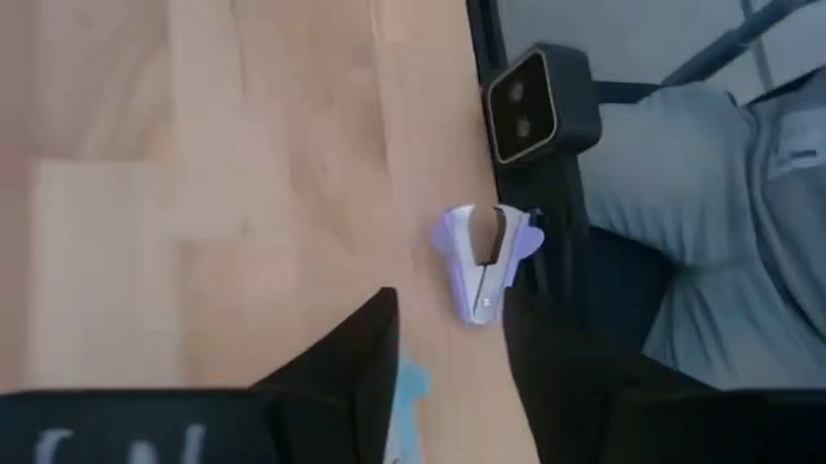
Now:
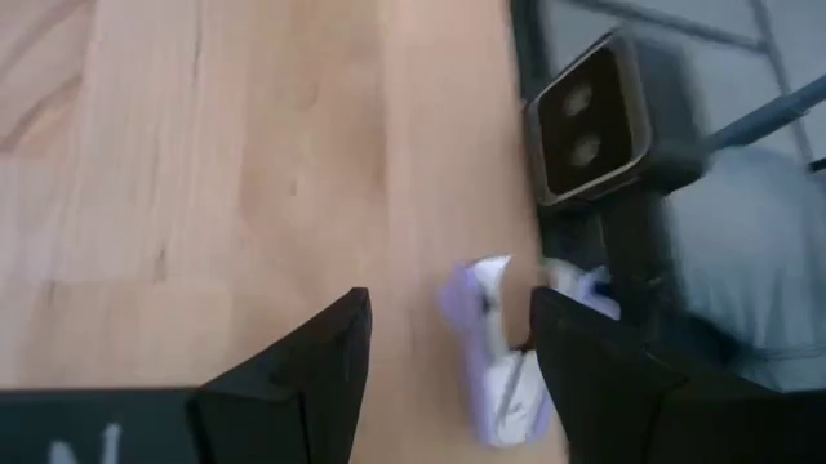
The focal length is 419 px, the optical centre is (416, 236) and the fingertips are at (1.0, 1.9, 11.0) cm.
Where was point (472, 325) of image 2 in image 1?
[452, 250]
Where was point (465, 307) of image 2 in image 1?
[446, 239]
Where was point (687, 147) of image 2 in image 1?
[586, 125]
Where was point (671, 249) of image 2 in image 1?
[579, 192]
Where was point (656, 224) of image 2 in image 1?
[568, 177]
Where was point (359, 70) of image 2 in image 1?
[360, 74]
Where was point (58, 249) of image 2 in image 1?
[179, 219]
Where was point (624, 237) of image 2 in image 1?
[549, 185]
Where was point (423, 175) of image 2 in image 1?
[413, 150]
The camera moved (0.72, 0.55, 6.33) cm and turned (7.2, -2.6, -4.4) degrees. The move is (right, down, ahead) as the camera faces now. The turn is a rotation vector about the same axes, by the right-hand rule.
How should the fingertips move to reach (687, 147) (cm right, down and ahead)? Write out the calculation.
Match in image 1: (586, 125)
Lens distortion: small
With the camera's turn undone = (586, 125) rotated by (-7.2, 2.6, 4.4) degrees = (610, 192)
Parallax in x = 610 - 687 = -77 px
Pixels from centre = 610 - 416 = 194 px
Depth = (focal length * move right - pixels from centre * move ahead) / parallax = (419 * 0.72 - 194 * 6.33) / (-77) = (301.68 - 1228.02) / (-77) = -926.34 / (-77) = 12.0 cm
Right of the camera = (x - centre x) * depth / focal length = (687 - 416) * 12.0 / 419 = 7.8 cm
Down from the camera = (y - centre y) * depth / focal length = (147 - 236) * 12.0 / 419 = -2.5 cm
Offset = (right, down, depth) - fingertips = (7.8, -2.5, 12.0) - (1.0, 1.9, 11.0) = (6.8, -4.4, 1.0) cm
Between the fingers? no
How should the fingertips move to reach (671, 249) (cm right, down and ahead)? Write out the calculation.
Match in image 1: (579, 192)
Lens distortion: small
With the camera's turn undone = (579, 192) rotated by (-7.2, 2.6, 4.4) degrees = (602, 258)
Parallax in x = 602 - 671 = -69 px
Pixels from centre = 602 - 416 = 186 px
Depth = (focal length * move right - pixels from centre * move ahead) / parallax = (419 * 0.72 - 186 * 6.33) / (-69) = (301.68 - 1177.38) / (-69) = -875.7 / (-69) = 12.7 cm
Right of the camera = (x - centre x) * depth / focal length = (671 - 416) * 12.7 / 419 = 7.7 cm
Down from the camera = (y - centre y) * depth / focal length = (249 - 236) * 12.7 / 419 = 0.4 cm
Offset = (right, down, depth) - fingertips = (7.7, 0.4, 12.7) - (1.0, 1.9, 11.0) = (6.7, -1.5, 1.7) cm
Between the fingers? no
